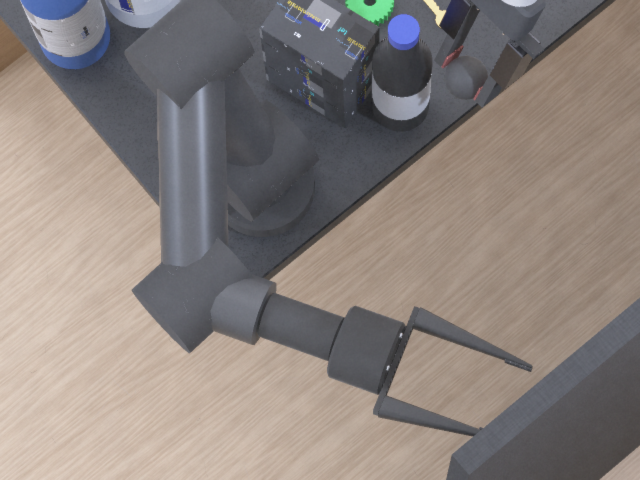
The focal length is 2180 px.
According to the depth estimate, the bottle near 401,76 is 2.1 meters from the camera.
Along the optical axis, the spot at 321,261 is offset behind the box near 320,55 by 1.1 meters.
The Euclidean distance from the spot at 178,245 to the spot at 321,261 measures 1.2 meters.
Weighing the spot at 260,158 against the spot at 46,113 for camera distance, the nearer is the spot at 260,158.
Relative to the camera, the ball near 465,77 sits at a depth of 2.1 meters.
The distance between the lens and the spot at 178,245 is 2.0 meters.
